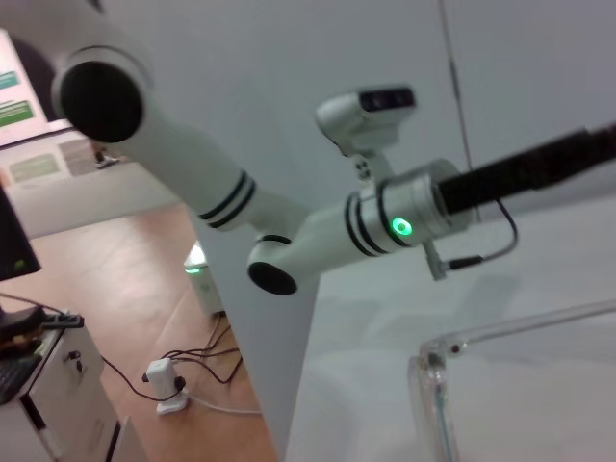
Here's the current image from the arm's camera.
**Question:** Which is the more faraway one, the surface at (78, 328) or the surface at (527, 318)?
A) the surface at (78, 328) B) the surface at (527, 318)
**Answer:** A

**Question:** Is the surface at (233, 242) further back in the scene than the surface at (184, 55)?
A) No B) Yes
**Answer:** B

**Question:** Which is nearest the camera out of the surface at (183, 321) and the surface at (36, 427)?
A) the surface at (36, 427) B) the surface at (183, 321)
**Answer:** A

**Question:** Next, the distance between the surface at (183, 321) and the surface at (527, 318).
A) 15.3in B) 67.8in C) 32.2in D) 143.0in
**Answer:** B

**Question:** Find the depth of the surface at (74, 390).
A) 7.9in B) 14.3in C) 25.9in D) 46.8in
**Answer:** D

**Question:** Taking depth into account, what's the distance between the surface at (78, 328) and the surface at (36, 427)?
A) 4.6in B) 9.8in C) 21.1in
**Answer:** B

